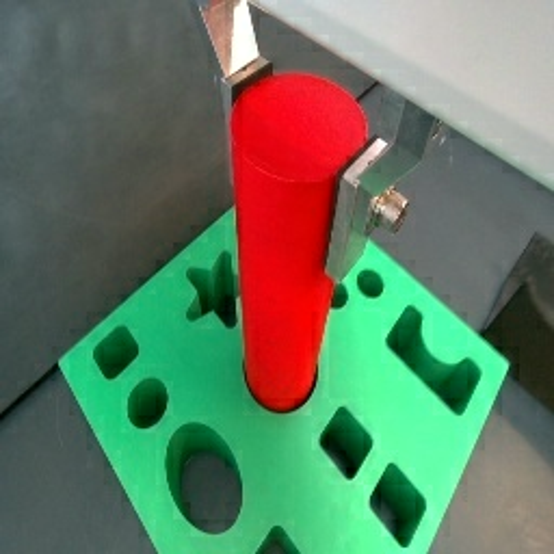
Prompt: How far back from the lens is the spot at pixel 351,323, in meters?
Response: 0.256 m.

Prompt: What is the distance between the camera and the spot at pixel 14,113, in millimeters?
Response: Its depth is about 255 mm.

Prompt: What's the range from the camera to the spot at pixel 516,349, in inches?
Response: Around 11.0 in.

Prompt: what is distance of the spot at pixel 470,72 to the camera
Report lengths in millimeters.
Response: I'd say 64 mm.

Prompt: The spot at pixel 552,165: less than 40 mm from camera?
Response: No

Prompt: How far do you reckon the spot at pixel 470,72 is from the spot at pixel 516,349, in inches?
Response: About 11.1 in.

